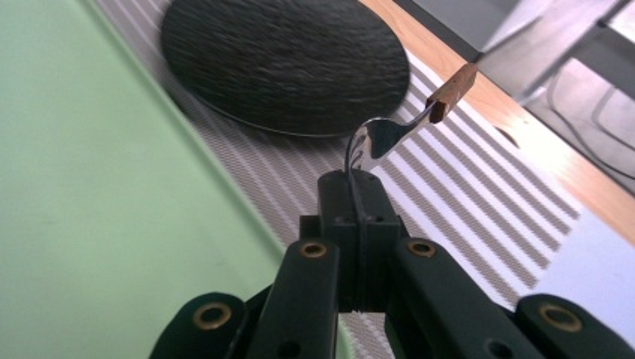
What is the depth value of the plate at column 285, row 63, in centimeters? 27.5 cm.
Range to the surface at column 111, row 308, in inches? 6.2 in.
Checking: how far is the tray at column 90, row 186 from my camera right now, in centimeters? 18.8 cm.
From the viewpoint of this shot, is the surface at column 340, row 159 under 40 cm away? Yes.
